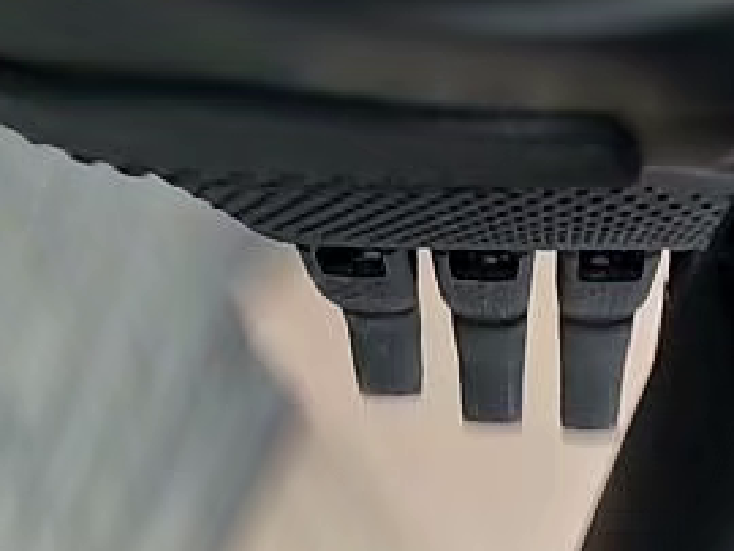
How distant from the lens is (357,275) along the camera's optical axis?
138mm

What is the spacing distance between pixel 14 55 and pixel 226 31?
0.016 metres

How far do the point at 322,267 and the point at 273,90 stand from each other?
7.3 centimetres

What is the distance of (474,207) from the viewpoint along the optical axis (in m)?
0.095

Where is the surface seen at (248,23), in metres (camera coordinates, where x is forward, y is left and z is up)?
(0.060, 0.007, 0.016)

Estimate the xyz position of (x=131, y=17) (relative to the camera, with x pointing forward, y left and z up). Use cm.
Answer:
(6.2, 1.5, 1.6)

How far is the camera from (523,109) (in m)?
0.062

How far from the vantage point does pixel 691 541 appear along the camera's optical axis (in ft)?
0.220

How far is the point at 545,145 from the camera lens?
0.064m

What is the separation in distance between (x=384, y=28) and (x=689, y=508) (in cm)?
4.6

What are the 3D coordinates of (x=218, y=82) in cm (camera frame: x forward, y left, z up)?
(6.5, 1.0, 1.3)

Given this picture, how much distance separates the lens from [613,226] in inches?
3.67

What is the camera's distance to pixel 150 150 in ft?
0.243

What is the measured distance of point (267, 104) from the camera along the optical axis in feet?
0.216

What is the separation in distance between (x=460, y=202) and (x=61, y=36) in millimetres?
43

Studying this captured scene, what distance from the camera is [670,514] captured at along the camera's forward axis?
6.9cm
